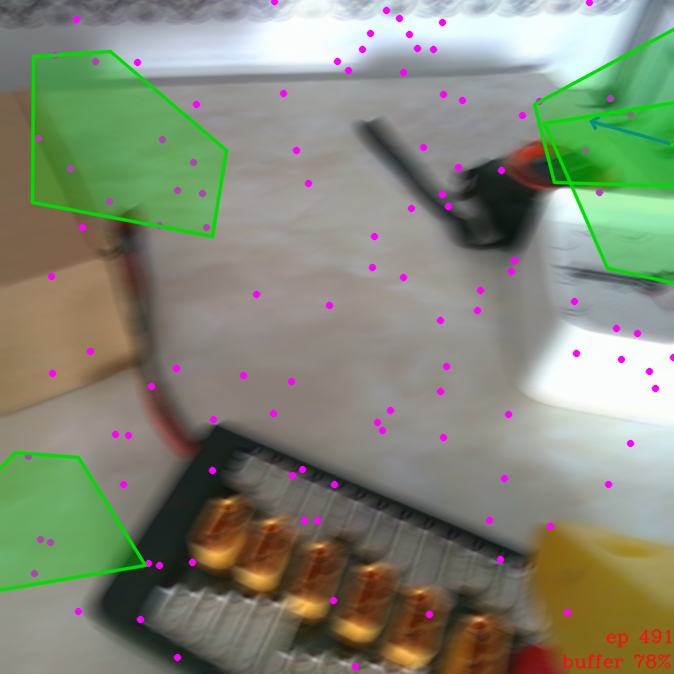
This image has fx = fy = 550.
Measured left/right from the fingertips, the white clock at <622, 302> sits 13 cm to the right.
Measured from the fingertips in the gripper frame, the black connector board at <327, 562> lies 2 cm to the right, 4 cm down and 4 cm forward.
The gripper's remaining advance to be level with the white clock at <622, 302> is 12 cm.
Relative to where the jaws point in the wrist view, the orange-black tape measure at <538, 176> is 3 cm up.
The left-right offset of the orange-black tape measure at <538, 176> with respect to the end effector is 13 cm to the right.
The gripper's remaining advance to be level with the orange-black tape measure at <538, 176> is 19 cm.
